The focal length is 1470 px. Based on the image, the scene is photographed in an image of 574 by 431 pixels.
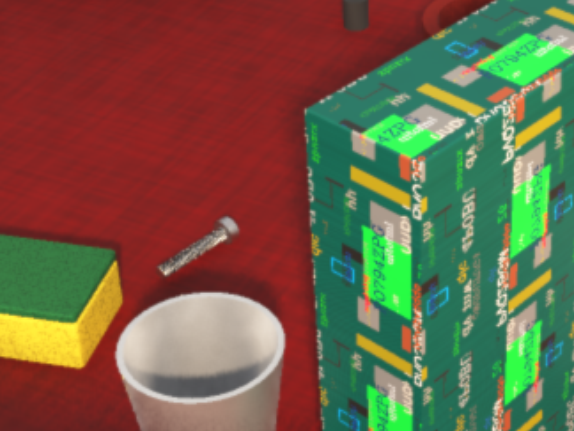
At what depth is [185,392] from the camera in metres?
0.719

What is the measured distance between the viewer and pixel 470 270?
1.884 feet

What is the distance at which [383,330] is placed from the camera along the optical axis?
0.583 meters

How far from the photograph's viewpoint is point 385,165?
1.754 feet

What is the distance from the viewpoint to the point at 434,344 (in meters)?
0.577

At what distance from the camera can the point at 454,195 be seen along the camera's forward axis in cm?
54.4
